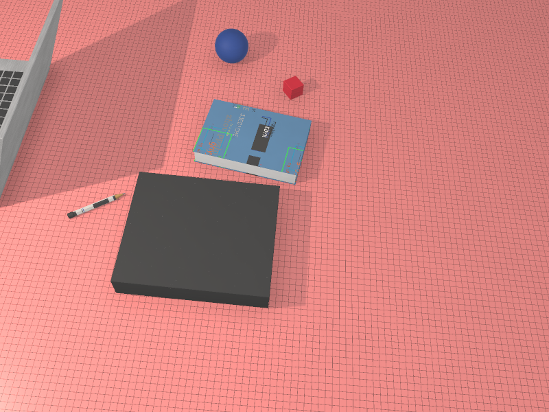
**farther from camera: the point at 182,37 or the book @ 252,141?
A: the book @ 252,141
B: the point at 182,37**
B: the point at 182,37

**Tell me the distance between the camera and the pencil @ 94,205.
A: 92 cm
B: 57 cm
C: 148 cm**
A: 92 cm

**Along the viewing direction, how far away is the box @ 198,240?
A: 156 cm
B: 85 cm
C: 47 cm**
B: 85 cm

